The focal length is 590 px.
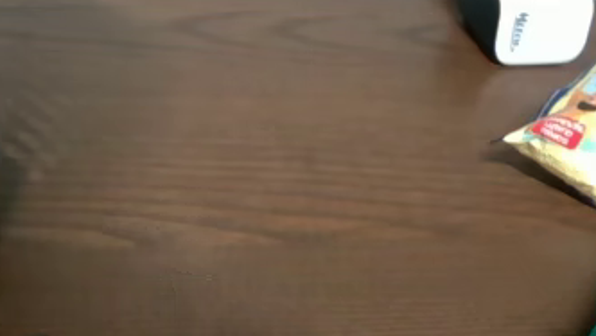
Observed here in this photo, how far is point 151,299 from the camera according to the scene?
11.04 inches

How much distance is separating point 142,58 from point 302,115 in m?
0.138

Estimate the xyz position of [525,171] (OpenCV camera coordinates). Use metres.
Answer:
(0.149, 0.002, 0.372)

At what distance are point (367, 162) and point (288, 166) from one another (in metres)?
0.051

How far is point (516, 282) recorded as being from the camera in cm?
30.0

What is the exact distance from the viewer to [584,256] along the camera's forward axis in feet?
1.038

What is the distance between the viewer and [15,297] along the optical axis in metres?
0.277

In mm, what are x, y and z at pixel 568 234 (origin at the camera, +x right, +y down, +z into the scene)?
(158, 39, 330)

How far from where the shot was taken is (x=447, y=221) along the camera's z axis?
1.089 ft

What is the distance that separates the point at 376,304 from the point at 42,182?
199 millimetres

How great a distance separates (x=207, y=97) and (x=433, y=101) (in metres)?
0.166

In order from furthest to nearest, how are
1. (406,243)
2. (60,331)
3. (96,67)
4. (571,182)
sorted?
(96,67) → (571,182) → (406,243) → (60,331)

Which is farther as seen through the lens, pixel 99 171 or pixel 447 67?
pixel 447 67

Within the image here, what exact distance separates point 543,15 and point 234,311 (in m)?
0.340

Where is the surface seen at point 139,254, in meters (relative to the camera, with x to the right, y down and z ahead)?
(-0.080, 0.043, 0.301)

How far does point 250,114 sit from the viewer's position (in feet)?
1.323

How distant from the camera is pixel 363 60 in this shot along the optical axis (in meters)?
0.473

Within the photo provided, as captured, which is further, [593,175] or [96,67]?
[96,67]

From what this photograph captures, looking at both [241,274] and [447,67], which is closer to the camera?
[241,274]

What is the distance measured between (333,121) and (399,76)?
0.287 feet

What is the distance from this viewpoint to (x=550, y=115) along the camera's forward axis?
348 mm

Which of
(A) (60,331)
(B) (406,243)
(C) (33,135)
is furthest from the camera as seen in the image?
(C) (33,135)

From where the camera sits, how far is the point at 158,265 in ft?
0.972
